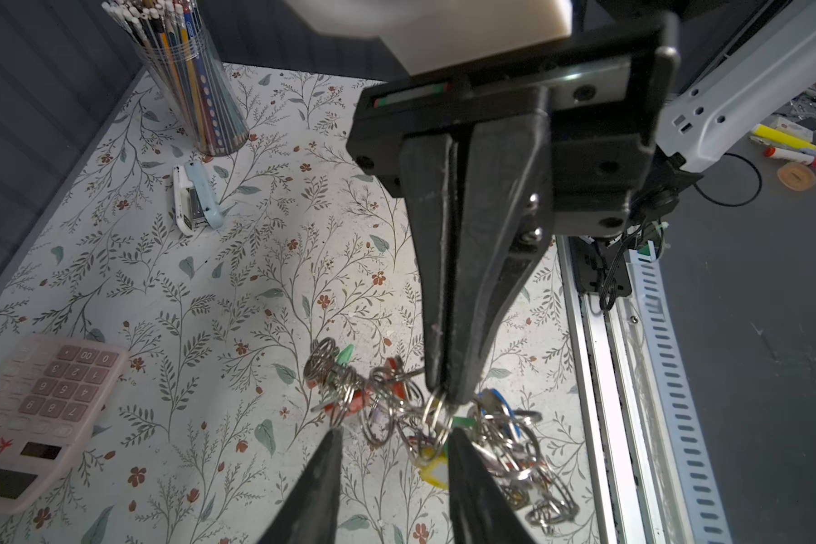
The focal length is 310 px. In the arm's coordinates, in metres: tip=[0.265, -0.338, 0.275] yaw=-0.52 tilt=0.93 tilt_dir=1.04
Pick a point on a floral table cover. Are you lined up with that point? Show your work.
Floral table cover: pixel (216, 304)
Going straight down, the gripper lands at: (388, 441)
Gap right in the picture ≈ -0.213 m
Gap up in the picture ≈ 0.143 m
Picture right, in the arm's axes = (cos(yaw), sin(yaw)) = (cos(-0.52), sin(-0.52)) = (0.868, -0.497)
Picture up, in the arm's axes = (-sin(yaw), cos(yaw)) = (0.497, 0.868)
Move = gap right × picture right + gap up × picture up = -0.213 × (0.868, -0.497) + 0.143 × (0.497, 0.868) = (-0.114, 0.230) m
New position = tip + move = (0.265, -0.338) + (-0.114, 0.230) = (0.151, -0.108) m
Distance to move = √((-0.114)² + 0.230²) = 0.257 m
Lined up (within 0.02 m)? 0.257 ≥ 0.02, so no
